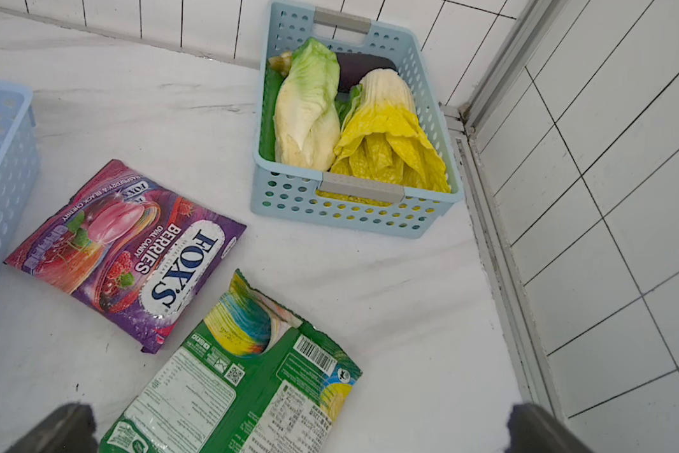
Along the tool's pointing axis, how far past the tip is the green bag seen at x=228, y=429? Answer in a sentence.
The forward offset of the green bag from the gripper's fingertips along the approach axis is 14.0 centimetres.
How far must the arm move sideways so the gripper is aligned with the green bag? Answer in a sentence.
Relative to the jaws, the side-to-side position of the green bag is 5.3 centimetres left.
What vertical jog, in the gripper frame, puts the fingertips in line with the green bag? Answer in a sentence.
In the gripper's own frame, the green bag's up/down displacement from the approach line is 19.9 centimetres down.
